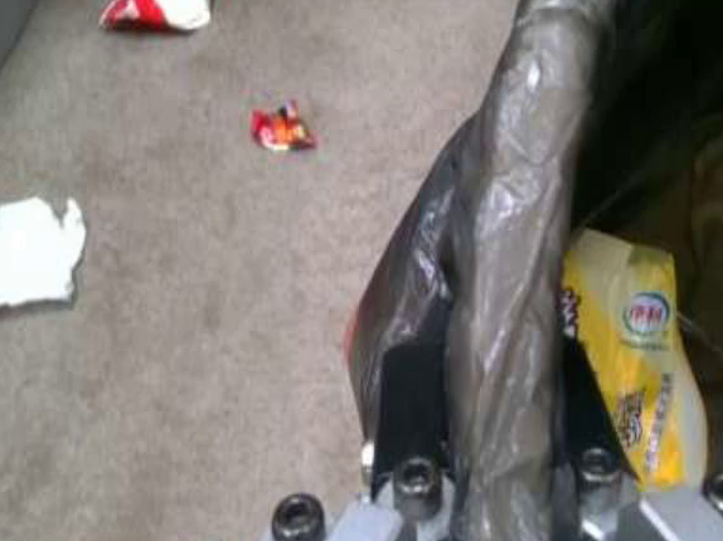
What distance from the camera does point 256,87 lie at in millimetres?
782

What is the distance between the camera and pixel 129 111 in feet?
2.442

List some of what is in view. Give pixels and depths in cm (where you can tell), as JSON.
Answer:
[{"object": "white tissue", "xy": [27, 254], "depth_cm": 59.8}, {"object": "yellow wrapper", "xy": [641, 352]}]

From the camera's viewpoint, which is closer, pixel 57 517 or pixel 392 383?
pixel 392 383

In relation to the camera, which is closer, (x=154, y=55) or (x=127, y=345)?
(x=127, y=345)

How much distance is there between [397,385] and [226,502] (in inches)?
15.39

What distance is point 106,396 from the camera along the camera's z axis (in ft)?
1.751

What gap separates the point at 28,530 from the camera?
0.470 m

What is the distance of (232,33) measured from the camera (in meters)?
0.852

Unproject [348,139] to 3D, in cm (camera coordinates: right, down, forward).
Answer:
(-1.3, -11.3, 72.6)

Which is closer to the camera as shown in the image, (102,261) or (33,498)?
(33,498)

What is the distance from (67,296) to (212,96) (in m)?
0.267

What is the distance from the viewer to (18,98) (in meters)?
0.743

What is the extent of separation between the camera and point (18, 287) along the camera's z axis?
1.909 ft

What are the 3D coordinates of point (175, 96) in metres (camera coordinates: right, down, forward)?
(-0.217, -0.154, 0.766)

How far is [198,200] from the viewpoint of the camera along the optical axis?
0.667m

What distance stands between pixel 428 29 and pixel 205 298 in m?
0.449

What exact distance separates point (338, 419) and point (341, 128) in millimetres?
307
